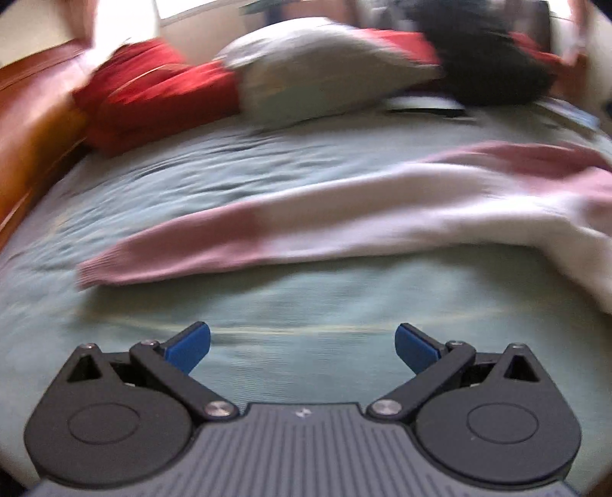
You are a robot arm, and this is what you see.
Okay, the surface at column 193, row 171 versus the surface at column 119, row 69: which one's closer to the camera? surface at column 193, row 171
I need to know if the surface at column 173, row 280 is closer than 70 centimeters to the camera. Yes.
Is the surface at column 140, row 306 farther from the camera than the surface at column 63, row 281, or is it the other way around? surface at column 63, row 281
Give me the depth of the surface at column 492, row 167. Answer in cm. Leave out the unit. 30.7
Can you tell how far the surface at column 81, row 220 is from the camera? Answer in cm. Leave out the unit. 42.9
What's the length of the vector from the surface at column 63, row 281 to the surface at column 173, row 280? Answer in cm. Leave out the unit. 21.6
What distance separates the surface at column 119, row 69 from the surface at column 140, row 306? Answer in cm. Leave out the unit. 87.4
